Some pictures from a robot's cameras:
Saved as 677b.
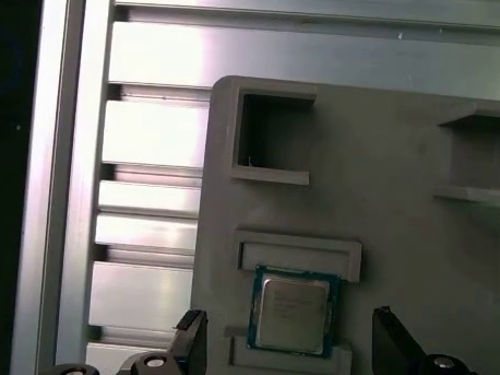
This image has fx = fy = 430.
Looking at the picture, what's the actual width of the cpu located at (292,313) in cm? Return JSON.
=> {"answer_cm": 3.8}
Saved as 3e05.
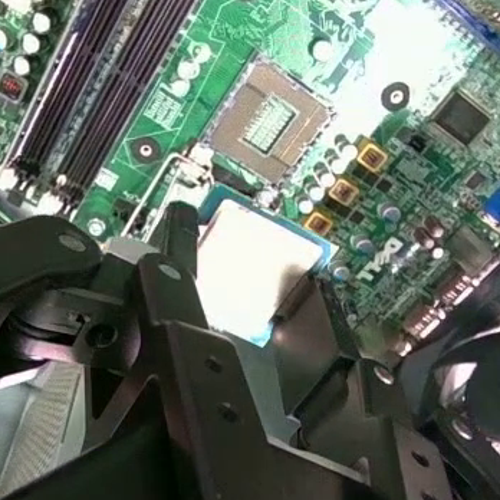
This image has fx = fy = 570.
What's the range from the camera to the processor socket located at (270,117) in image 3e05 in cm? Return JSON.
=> {"answer_cm": 23.4}
